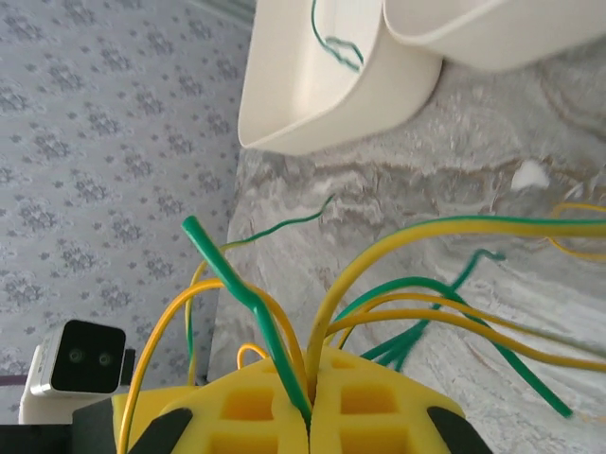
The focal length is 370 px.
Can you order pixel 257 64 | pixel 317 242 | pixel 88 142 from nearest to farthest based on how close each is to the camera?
pixel 317 242
pixel 257 64
pixel 88 142

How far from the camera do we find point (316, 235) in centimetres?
40.4

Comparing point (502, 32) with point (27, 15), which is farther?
point (27, 15)

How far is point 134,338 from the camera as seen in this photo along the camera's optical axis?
64.0 cm

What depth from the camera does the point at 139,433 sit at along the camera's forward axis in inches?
6.04

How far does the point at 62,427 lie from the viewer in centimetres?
18.9

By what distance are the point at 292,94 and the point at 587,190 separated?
1.198 ft

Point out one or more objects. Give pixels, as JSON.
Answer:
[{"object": "tangled cables", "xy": [237, 281]}]

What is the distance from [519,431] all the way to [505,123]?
0.180m

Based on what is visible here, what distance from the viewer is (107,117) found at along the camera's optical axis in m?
0.627

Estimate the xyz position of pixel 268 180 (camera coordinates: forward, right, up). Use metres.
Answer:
(0.541, -0.052, 0.069)

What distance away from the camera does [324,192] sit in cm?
40.4

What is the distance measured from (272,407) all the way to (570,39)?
0.225 meters

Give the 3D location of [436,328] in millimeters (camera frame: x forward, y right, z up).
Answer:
(253, 91, -70)

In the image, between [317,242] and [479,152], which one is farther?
[317,242]

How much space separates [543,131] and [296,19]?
0.374 m

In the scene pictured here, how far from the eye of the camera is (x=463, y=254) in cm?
24.4

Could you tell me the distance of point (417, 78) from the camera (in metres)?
0.264
